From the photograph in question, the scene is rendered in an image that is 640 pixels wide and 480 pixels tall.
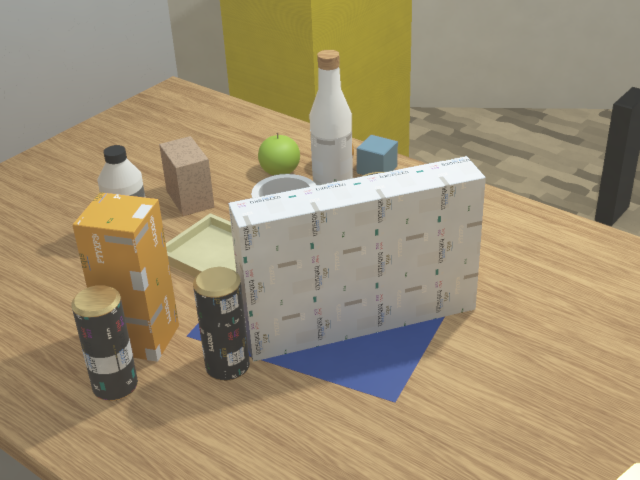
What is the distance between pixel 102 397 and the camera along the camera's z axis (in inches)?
41.82

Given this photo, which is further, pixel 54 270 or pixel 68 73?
pixel 68 73

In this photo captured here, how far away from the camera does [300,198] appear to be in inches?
40.94

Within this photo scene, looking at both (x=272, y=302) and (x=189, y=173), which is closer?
(x=272, y=302)

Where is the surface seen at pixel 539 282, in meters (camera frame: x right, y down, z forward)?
(0.288, 0.056, 1.217)

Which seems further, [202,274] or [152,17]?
[152,17]

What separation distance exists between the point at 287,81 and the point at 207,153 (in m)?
0.956

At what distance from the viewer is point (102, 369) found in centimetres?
103.5

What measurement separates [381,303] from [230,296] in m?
0.202

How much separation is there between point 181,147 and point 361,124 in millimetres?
1303

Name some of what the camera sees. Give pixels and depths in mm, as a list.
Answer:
- can [105, 342]: 1013 mm

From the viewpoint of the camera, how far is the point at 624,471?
944 mm

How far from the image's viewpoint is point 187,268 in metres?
1.254

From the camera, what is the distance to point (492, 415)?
3.371 feet

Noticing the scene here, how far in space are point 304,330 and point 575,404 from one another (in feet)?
1.056

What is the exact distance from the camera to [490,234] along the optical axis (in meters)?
1.309

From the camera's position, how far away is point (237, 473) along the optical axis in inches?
38.34

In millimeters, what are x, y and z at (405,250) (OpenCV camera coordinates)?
(100, 12, 1087)
